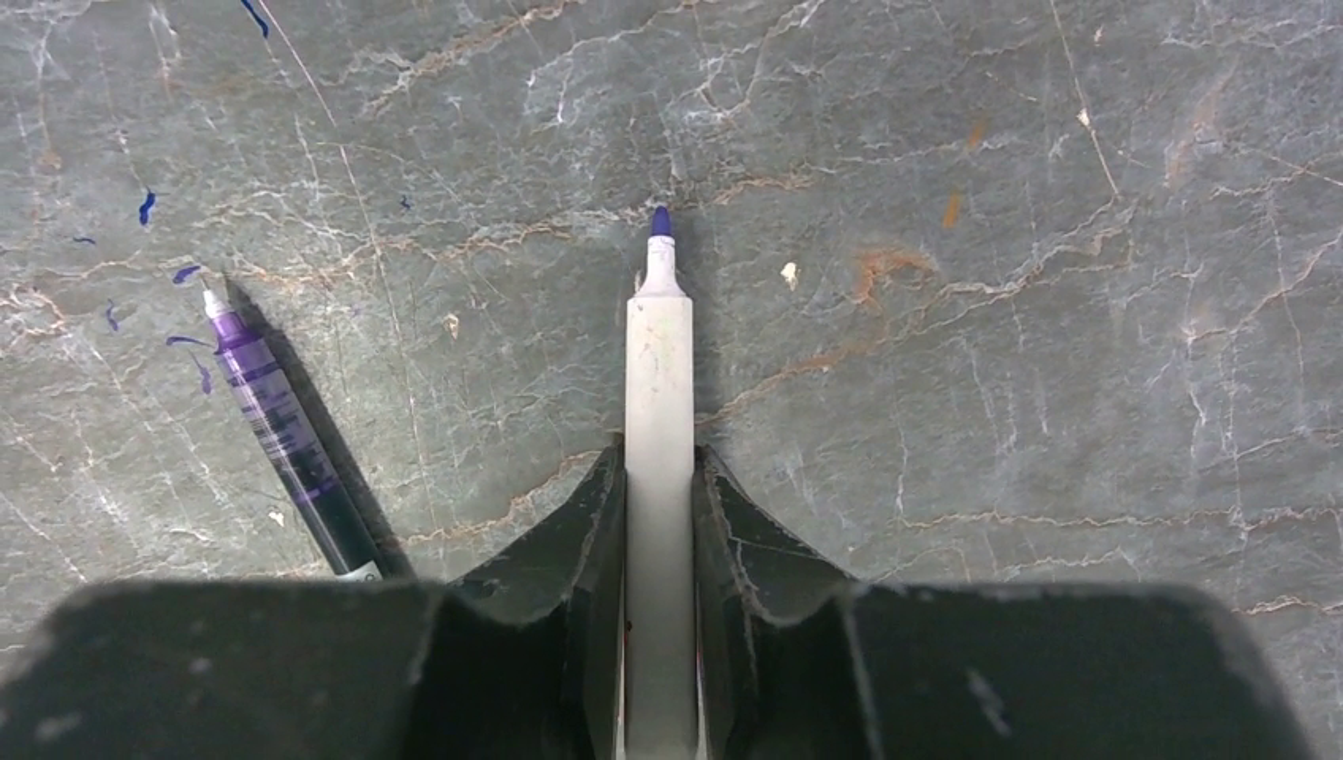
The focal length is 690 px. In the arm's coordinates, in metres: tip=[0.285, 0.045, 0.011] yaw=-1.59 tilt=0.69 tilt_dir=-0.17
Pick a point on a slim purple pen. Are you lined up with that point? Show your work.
Slim purple pen: pixel (249, 364)
Going straight down, the gripper lands at: (660, 459)
Offset right in the image ~ -0.080 m
Offset up in the image ~ 0.023 m
Image right, in the arm's axes = (cos(yaw), sin(yaw)) = (cos(-1.59), sin(-1.59)) = (-0.019, -1.000)
Image up, in the arm's axes = (-sin(yaw), cos(yaw)) = (1.000, -0.019)
Move = offset right * image right + offset up * image up = -0.080 * (-0.019, -1.000) + 0.023 * (1.000, -0.019) = (0.025, 0.080) m
Target = tip + move = (0.285, 0.045) + (0.025, 0.080) = (0.310, 0.125) m
Length of the move = sqrt(0.025**2 + 0.080**2) = 0.084 m
Lined up (within 0.02 m)? 0.084 >= 0.02, so no
